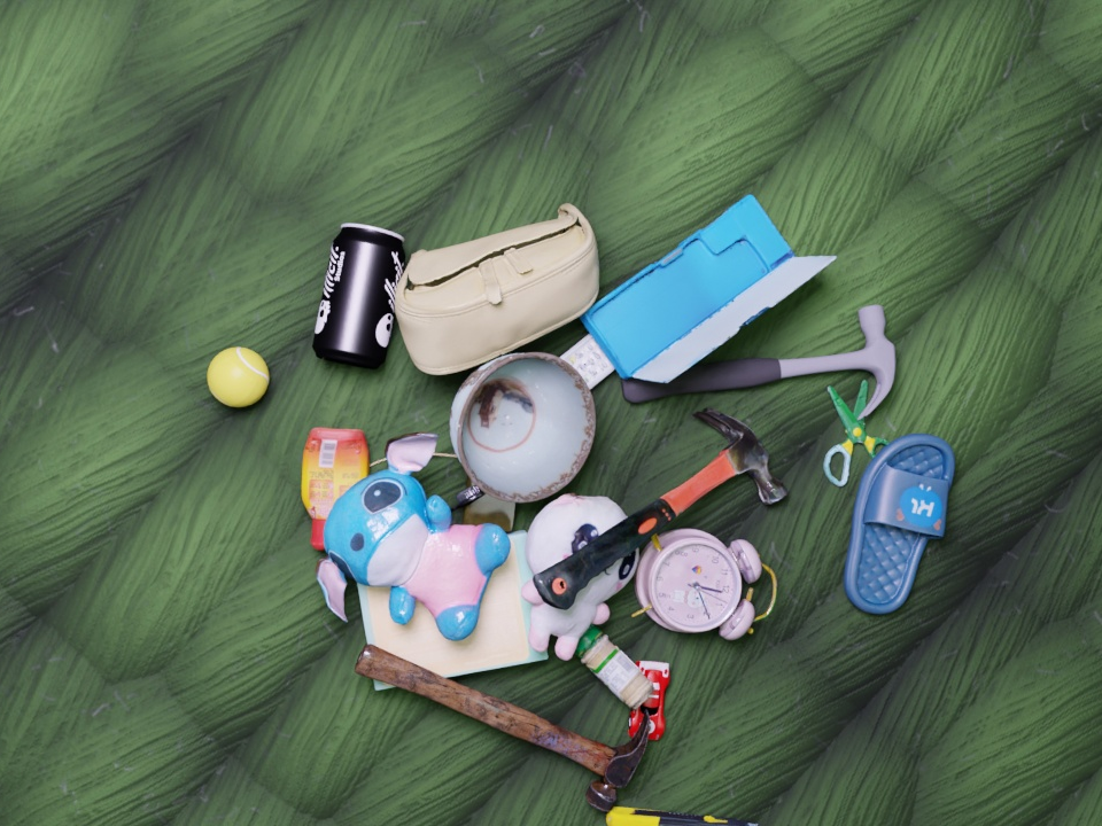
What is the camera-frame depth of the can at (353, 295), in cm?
114.6
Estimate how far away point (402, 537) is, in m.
1.047
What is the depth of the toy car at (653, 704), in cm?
118.2
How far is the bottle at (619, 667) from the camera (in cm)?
116.0
